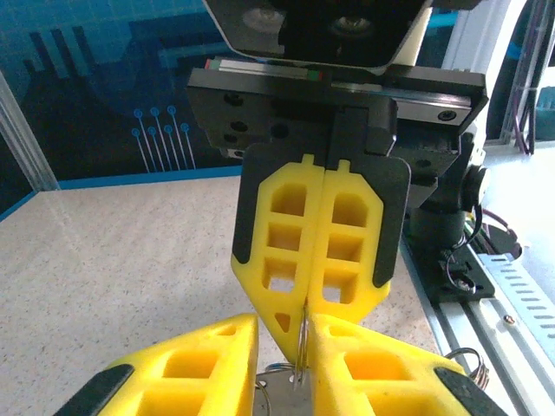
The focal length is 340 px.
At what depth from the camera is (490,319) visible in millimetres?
337

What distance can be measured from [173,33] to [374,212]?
0.643 m

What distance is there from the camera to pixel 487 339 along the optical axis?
0.319 m

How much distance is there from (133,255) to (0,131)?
466mm

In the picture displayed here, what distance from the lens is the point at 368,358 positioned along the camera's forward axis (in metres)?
0.071

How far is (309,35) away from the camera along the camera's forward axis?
84mm

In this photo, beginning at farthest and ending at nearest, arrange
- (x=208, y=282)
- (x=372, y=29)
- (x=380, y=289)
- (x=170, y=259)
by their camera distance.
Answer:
1. (x=170, y=259)
2. (x=208, y=282)
3. (x=380, y=289)
4. (x=372, y=29)

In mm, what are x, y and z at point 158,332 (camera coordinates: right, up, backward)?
(-132, -139, -373)

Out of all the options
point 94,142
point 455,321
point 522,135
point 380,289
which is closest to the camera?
point 380,289

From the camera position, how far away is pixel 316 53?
0.092 metres

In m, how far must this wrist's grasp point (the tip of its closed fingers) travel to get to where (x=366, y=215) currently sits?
0.043

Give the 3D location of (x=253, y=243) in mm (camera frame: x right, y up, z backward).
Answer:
(-7, -11, -106)

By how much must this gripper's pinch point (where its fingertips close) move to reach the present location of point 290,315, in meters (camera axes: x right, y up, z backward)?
(0.003, 0.001, -0.010)

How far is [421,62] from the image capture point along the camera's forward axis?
1.951 ft

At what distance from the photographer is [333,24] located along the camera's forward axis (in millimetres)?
78

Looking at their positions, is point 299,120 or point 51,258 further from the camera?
point 51,258

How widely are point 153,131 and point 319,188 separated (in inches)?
27.12

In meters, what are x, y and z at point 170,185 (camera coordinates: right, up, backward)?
(-0.217, 0.046, -0.685)

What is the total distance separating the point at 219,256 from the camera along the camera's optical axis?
1.551 ft

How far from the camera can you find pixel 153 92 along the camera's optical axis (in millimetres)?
674

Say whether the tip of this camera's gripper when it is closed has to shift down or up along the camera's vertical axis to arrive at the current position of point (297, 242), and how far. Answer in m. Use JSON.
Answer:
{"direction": "up", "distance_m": 0.023}

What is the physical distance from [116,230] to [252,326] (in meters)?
0.550

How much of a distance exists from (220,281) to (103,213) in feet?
1.045

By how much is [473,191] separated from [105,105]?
685mm

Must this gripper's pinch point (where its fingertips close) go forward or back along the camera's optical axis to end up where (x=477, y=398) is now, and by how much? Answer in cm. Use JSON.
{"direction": "back", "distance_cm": 3.8}

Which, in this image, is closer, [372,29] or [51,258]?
[372,29]

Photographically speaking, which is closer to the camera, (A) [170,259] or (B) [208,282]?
(B) [208,282]
